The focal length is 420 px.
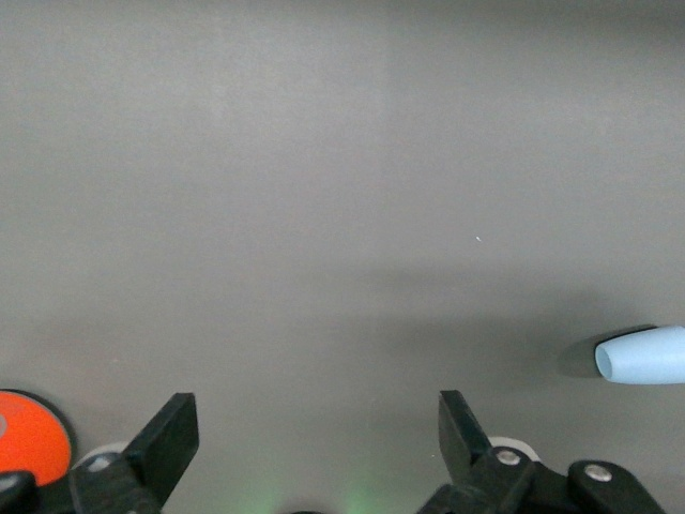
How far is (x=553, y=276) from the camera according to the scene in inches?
22.92

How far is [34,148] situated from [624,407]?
0.916 meters

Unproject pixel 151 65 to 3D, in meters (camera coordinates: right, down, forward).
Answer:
(-0.240, -0.242, 0.508)

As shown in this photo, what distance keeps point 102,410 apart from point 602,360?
29.07 inches

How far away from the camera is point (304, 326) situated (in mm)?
594

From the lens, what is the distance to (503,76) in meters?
0.517

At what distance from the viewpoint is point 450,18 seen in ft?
1.639

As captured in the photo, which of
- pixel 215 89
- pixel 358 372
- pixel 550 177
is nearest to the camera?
pixel 215 89

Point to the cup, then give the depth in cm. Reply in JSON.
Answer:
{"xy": [643, 356], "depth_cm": 55.7}

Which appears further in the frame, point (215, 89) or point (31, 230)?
point (31, 230)

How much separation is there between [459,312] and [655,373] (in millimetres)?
270

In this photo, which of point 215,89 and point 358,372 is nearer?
point 215,89

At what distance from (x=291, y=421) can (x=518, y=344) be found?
1.175 feet

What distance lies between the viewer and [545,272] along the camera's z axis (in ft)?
1.904

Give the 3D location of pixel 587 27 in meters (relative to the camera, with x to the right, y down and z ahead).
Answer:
(0.296, -0.287, 0.504)

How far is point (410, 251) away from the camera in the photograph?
0.570 metres

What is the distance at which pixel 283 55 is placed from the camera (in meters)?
0.507

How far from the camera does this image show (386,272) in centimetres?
57.6
